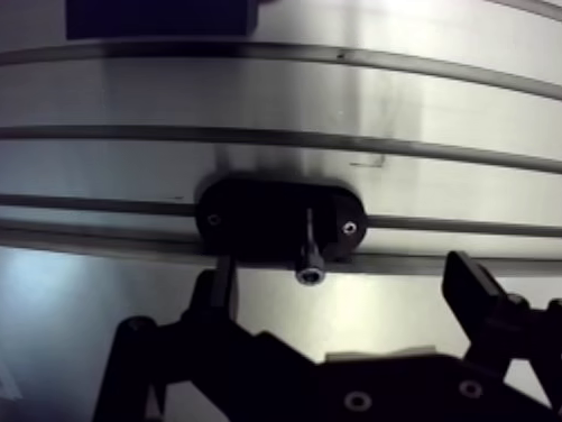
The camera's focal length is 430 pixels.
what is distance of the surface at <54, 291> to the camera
Somewhere near 283 mm.
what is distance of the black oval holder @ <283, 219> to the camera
Somewhere near 253 mm.
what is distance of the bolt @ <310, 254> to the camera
Somewhere near 227 mm.
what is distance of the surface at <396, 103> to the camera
Somewhere near 233 mm.
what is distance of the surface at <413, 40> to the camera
Somewhere near 216 mm.
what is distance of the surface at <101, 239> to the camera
Somewhere near 273 mm.
